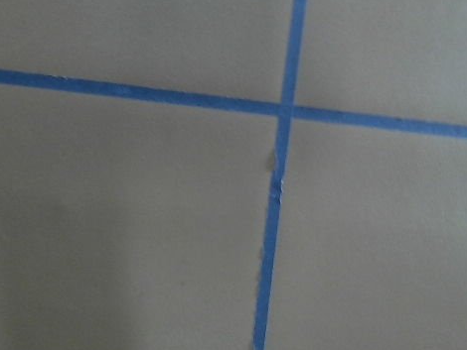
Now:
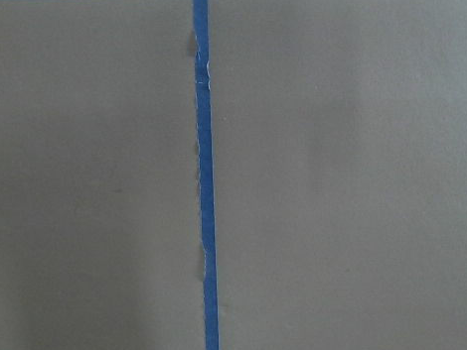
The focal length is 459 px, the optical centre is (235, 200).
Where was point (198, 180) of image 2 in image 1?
[258, 283]
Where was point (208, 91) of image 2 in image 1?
[279, 204]
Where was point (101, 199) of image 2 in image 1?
[166, 290]
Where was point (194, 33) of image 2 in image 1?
[274, 151]
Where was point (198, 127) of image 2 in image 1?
[265, 234]
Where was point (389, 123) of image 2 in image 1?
[434, 252]
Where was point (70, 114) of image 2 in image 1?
[150, 208]
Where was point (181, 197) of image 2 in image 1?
[240, 296]
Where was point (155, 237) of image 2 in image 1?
[211, 330]
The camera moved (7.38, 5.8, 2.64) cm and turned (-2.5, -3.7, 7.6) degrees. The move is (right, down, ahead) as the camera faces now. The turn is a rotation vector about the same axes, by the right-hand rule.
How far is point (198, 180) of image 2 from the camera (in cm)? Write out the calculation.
In image 1: (258, 283)
Lens distortion: small
Without the rotation = (258, 283) rotated by (2.5, 3.7, -7.6) degrees = (297, 257)
Parallax in x = 297 - 198 = 99 px
Pixels from centre = 297 - 235 = 62 px
Depth = (focal length * move right - pixels from centre * move ahead) / parallax = (459 * 7.38 - 62 * 2.64) / 99 = (3387.42 - 163.68) / 99 = 3223.74 / 99 = 32.6 cm
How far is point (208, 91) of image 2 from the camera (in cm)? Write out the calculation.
In image 1: (279, 204)
Lens distortion: small
Without the rotation = (279, 204) rotated by (2.5, 3.7, -7.6) degrees = (308, 176)
Parallax in x = 308 - 208 = 100 px
Pixels from centre = 308 - 235 = 73 px
Depth = (focal length * move right - pixels from centre * move ahead) / parallax = (459 * 7.38 - 73 * 2.64) / 100 = (3387.42 - 192.72) / 100 = 3194.7 / 100 = 31.9 cm
